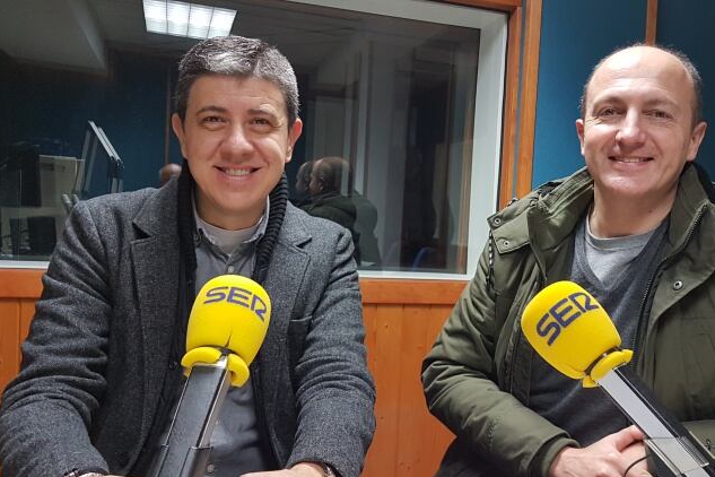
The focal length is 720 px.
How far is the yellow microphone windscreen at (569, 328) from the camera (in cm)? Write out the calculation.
Endpoints: (540, 291), (606, 377)
Actual span: about 12.4 cm
Apparent span = sqrt((606 - 540)^2 + (377 - 291)^2) = 108 px
Distance from the camera = focal length * actual span / apparent span = 720 * 12.4 / 108 = 82.7 cm
